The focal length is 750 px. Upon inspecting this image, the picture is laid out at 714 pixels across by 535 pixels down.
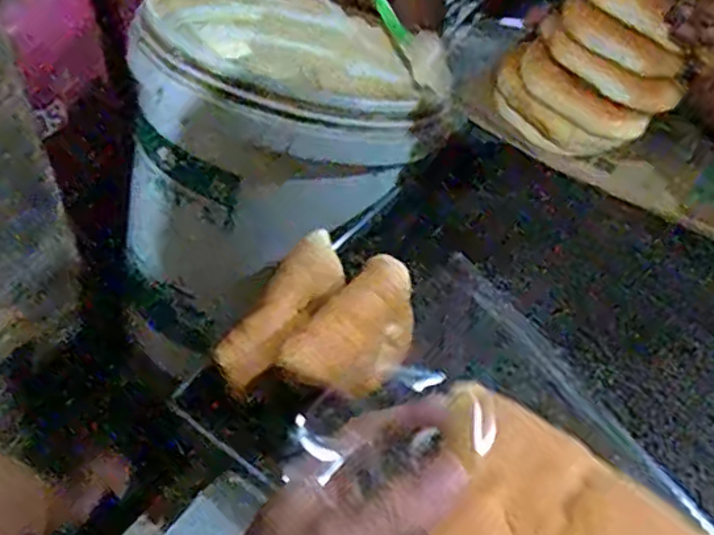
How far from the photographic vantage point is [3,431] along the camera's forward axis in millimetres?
572

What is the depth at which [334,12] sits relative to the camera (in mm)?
893

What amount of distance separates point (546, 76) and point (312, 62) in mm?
310

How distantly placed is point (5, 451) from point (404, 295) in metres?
0.328

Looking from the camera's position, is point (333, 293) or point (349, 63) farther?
point (349, 63)

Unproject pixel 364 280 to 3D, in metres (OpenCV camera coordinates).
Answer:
(0.006, 0.010, 0.599)

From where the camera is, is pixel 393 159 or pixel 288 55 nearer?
pixel 393 159

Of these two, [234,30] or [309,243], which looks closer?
[309,243]

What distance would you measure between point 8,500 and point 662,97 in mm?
664

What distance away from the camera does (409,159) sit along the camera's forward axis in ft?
2.314

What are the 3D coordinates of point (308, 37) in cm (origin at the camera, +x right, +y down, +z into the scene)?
(-5.8, -27.3, 89.8)

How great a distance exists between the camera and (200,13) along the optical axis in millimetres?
833

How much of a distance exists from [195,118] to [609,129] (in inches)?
15.47

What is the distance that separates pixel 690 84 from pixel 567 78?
0.113m

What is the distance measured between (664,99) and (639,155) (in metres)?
0.057

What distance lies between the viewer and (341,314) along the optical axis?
0.584 m

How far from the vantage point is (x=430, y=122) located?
27.53 inches

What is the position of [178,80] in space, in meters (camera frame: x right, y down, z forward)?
(-0.157, -0.164, 0.665)

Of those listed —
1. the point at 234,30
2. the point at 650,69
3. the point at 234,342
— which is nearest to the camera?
the point at 234,342

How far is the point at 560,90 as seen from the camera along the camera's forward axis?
720 mm

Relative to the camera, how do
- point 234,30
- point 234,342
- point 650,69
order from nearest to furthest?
point 234,342 < point 650,69 < point 234,30

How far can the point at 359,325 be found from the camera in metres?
0.588

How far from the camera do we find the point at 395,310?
0.599m
